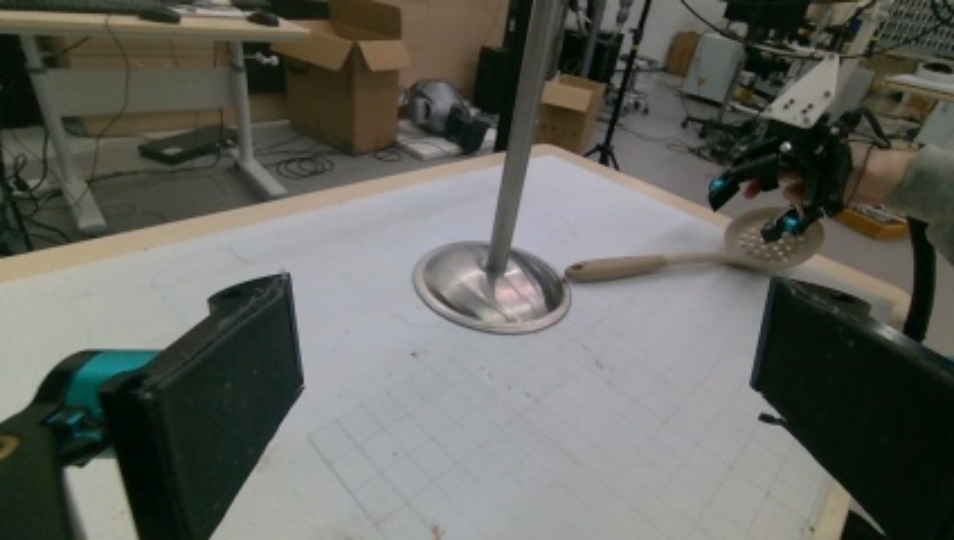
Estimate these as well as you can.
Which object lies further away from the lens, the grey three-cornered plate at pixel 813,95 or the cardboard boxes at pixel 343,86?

cardboard boxes

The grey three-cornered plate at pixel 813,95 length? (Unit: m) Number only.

0.074

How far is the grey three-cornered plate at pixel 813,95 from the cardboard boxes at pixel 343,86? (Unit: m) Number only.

2.092

